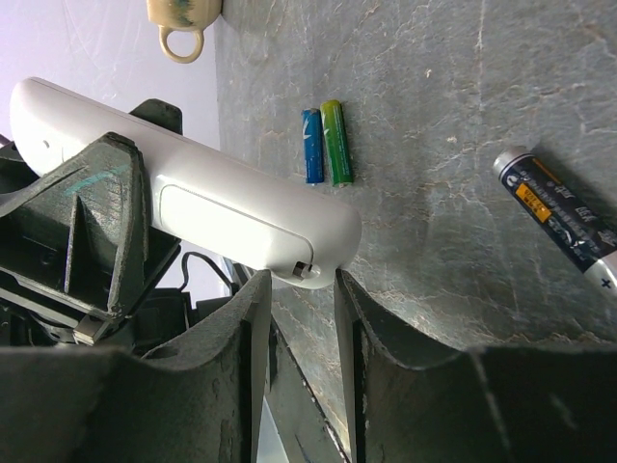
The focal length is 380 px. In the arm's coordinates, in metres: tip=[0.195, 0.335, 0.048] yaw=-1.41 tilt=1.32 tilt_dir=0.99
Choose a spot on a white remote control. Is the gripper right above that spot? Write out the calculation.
White remote control: pixel (262, 221)
Spot straight below the gripper: (301, 278)
Gap right in the image: about 0.005 m (measured in the arm's xy plane; from this camera angle, the point appears left of the landing spot)
Gap up in the image: about 0.025 m
Image right, in the arm's axes = (cos(yaw), sin(yaw)) = (cos(-1.41), sin(-1.41)) = (0.160, -0.987)
Image up, in the arm's axes = (-sin(yaw), cos(yaw)) = (0.987, 0.160)
Move = gap right * image right + gap up * image up = 0.005 * (0.160, -0.987) + 0.025 * (0.987, 0.160) = (0.025, -0.001) m
Goal = tip + move = (0.195, 0.335) + (0.025, -0.001) = (0.220, 0.334) m
Length of the move = sqrt(0.025^2 + (-0.001)^2) = 0.025 m
Lined up (within 0.02 m)? 0.025 >= 0.02, so no
